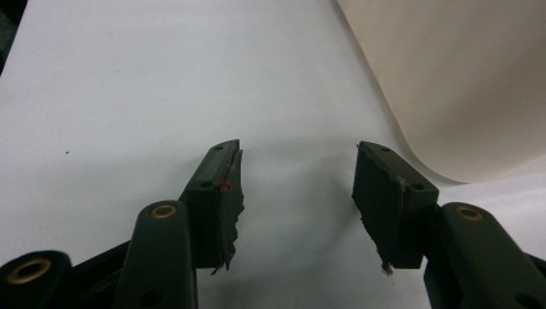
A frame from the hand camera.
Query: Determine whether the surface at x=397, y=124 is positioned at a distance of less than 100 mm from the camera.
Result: no
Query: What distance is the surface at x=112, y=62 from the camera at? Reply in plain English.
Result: The camera depth at the surface at x=112, y=62 is 148 mm.
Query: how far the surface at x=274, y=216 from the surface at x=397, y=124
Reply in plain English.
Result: The vector from the surface at x=274, y=216 to the surface at x=397, y=124 has a length of 81 mm.
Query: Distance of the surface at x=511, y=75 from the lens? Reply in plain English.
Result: The camera sees the surface at x=511, y=75 at a depth of 78 mm.
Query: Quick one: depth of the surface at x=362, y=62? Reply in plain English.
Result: Measured from the camera, the surface at x=362, y=62 is 162 mm away.
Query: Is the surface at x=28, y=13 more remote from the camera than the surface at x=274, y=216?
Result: yes
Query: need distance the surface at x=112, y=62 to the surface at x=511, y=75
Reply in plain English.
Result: Going straight from the surface at x=112, y=62 to the surface at x=511, y=75 covers 170 mm.
